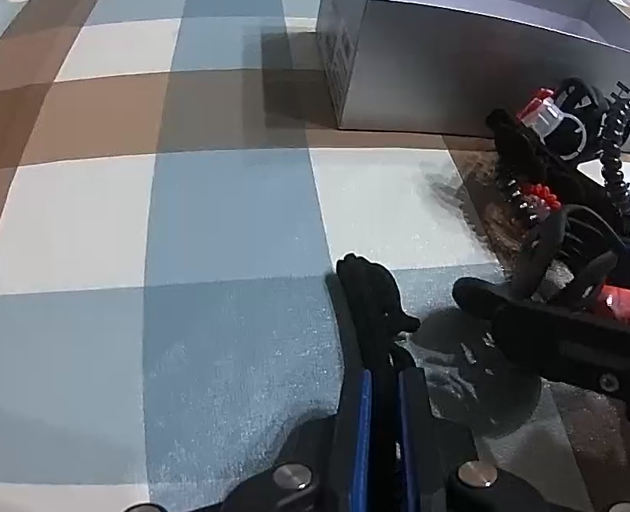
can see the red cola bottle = false
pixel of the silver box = 485,44
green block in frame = false
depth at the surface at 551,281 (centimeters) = 16.9
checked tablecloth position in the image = 86,200
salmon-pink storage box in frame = false
